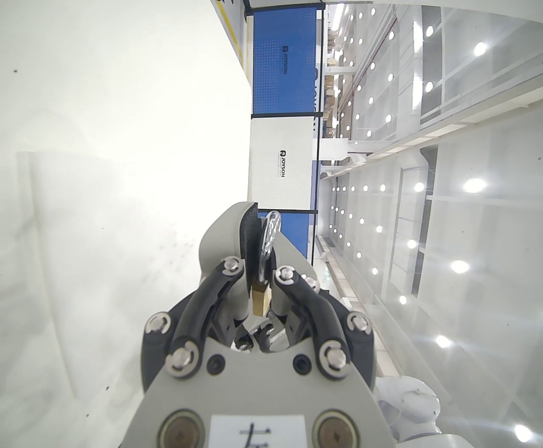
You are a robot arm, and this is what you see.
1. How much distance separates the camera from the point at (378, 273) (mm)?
7531 mm
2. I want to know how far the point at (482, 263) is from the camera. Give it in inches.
170 in
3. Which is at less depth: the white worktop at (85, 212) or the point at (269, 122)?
the white worktop at (85, 212)
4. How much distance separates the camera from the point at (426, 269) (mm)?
5713 mm
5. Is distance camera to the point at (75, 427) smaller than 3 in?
no
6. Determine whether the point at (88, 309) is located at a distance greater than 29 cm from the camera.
no
